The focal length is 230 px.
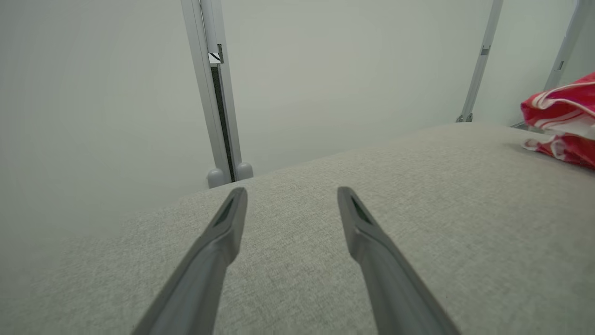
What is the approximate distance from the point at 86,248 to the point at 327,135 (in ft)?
1.939

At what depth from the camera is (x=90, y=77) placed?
1.208 ft

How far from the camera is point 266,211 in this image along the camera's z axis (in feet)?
0.680

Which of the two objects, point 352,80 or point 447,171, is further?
point 352,80

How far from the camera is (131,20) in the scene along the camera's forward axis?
367 millimetres

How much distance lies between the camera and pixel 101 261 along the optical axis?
0.527 feet

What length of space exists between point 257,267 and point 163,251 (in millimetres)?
78

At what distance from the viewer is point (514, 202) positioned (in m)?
0.211

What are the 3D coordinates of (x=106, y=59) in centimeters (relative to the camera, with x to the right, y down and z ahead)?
(-32.8, -20.1, 37.0)

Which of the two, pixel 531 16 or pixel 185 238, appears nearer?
pixel 185 238

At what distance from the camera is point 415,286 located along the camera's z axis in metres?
0.060

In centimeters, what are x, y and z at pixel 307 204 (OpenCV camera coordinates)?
(0.9, 2.6, 21.3)

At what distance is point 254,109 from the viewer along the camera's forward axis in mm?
535

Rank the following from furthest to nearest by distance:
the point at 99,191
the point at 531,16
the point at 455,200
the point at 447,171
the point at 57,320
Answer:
the point at 531,16, the point at 99,191, the point at 447,171, the point at 455,200, the point at 57,320

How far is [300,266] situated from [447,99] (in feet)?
3.280

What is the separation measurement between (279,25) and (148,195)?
470 mm

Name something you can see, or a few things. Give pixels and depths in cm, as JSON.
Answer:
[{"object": "upright post", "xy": [212, 92], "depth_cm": 48.2}]

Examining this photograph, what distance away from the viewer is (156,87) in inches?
16.69
